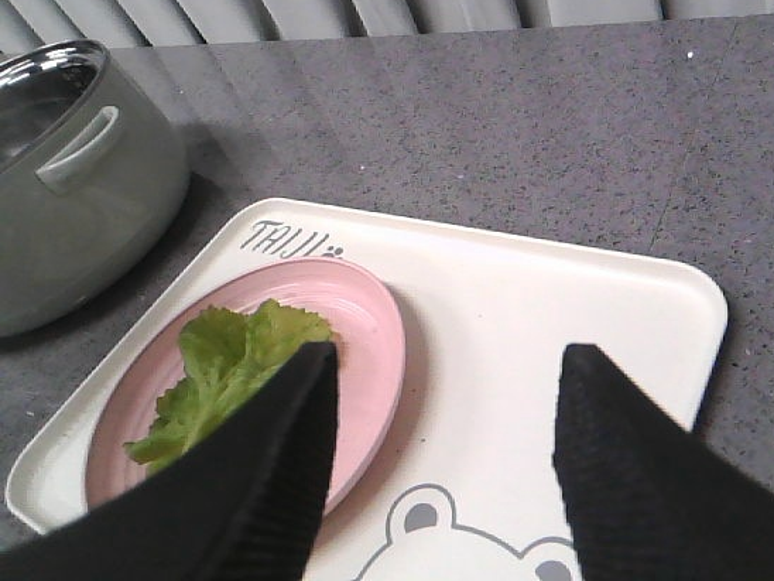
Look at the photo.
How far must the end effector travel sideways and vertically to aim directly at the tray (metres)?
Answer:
right: 0.004 m / down: 0.173 m
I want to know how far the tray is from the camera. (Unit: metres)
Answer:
~0.341 m
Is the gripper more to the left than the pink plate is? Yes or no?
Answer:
no
